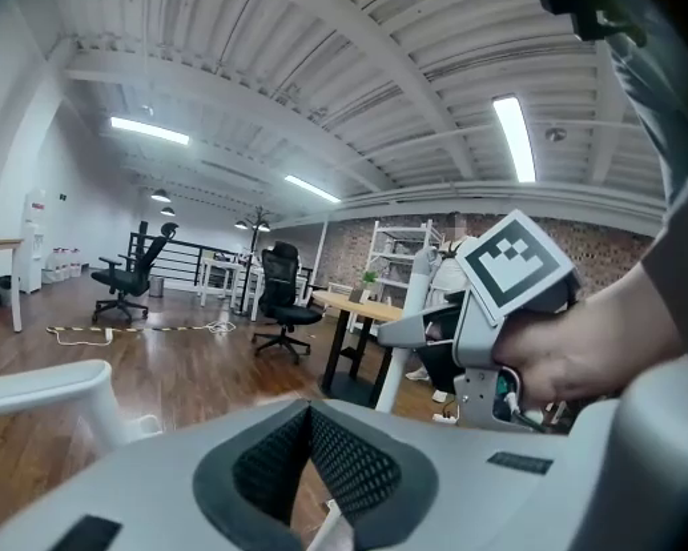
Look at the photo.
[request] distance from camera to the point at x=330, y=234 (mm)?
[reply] The camera is 6838 mm from the point at x=330, y=234.
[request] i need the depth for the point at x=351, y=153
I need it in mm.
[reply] 3905 mm or so.
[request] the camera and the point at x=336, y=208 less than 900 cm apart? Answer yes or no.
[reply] Yes.
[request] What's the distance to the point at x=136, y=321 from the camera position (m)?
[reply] I'd estimate 1.790 m.
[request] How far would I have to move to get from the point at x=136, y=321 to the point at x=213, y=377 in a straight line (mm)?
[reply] It comes to 1643 mm.
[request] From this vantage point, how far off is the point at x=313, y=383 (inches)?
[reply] About 75.9 in from the camera.
